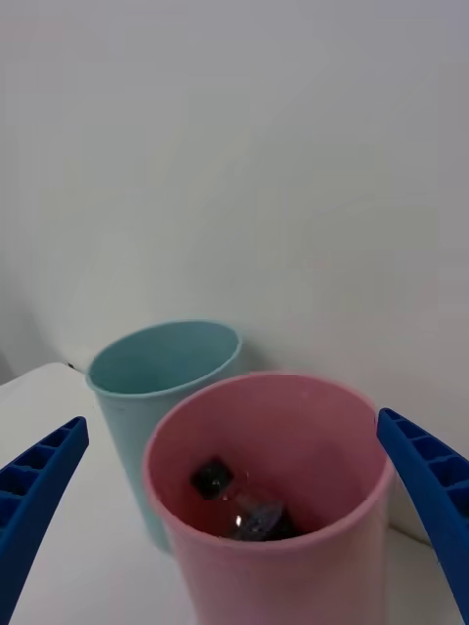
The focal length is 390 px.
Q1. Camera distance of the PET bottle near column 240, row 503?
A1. Approximately 35.5 cm

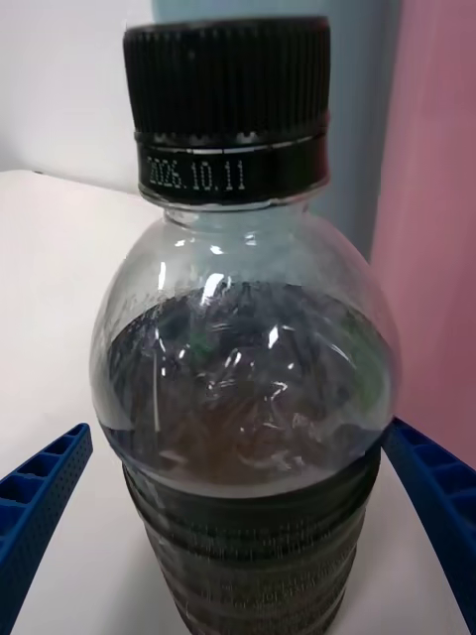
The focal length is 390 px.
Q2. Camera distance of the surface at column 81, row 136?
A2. Approximately 57.1 cm

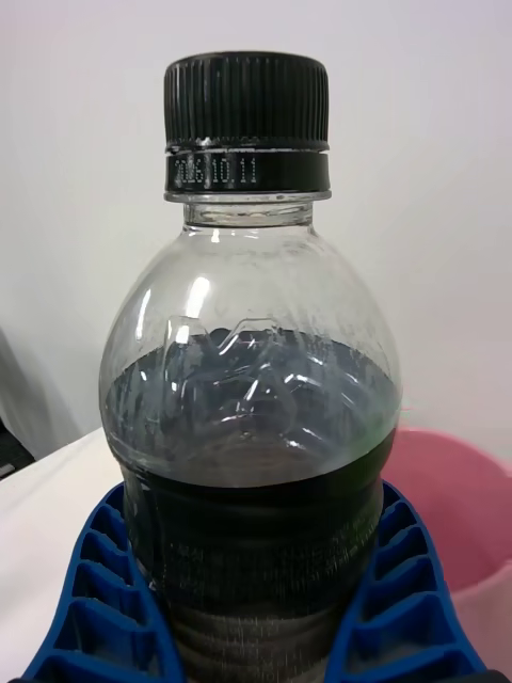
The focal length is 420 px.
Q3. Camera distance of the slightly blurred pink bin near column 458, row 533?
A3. Approximately 34.1 cm

